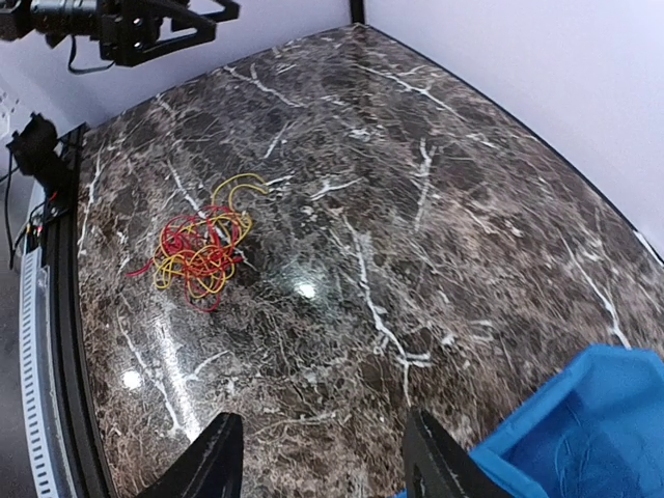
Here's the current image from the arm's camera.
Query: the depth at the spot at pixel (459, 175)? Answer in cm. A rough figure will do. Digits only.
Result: 44
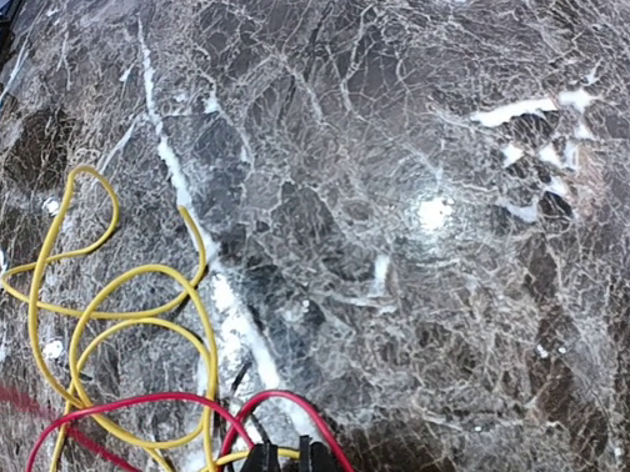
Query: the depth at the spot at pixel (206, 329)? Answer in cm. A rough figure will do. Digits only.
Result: 12
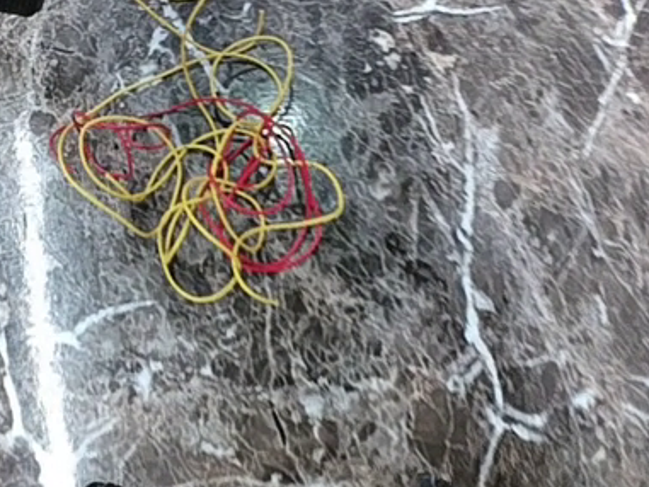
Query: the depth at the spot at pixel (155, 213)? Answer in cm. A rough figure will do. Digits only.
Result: 29
